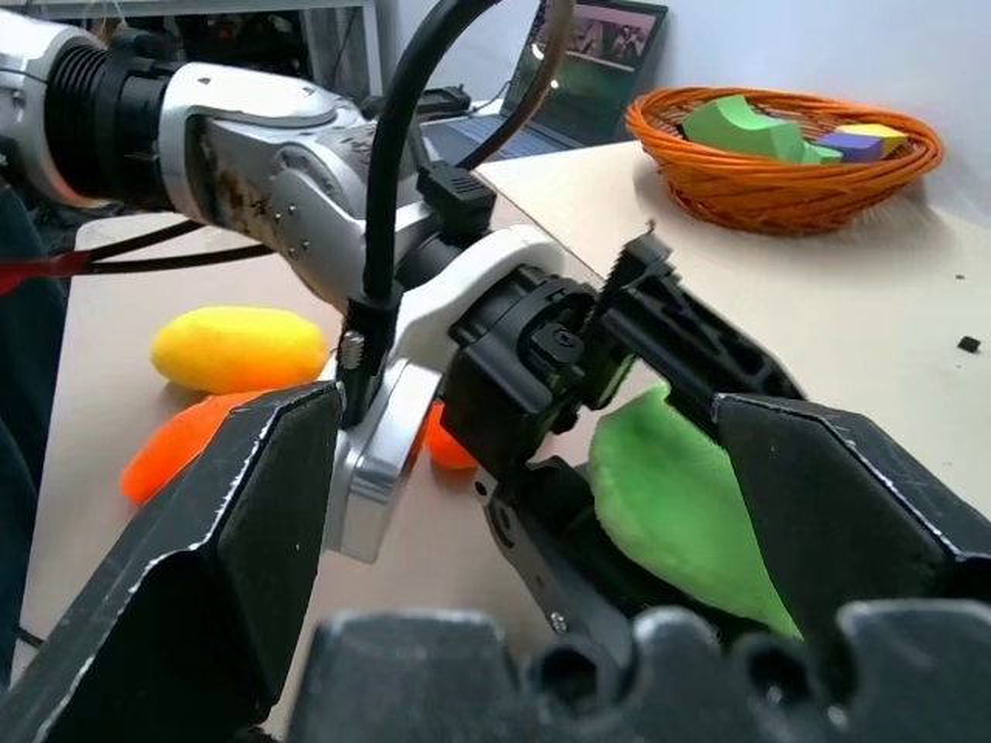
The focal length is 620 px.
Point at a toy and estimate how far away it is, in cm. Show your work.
Pixel: (723, 124)
Opposite edges: (690, 114), (802, 135)
Span in the image = sqrt((802 - 690)**2 + (135 - 114)**2) = 114 px
Real span ~ 11.1 cm
Depth = focal length * real span / span in the image = 620 * 11.1 / 114 = 60.4 cm
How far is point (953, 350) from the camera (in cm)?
41.2
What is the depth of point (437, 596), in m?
0.253
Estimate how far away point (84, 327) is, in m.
0.419
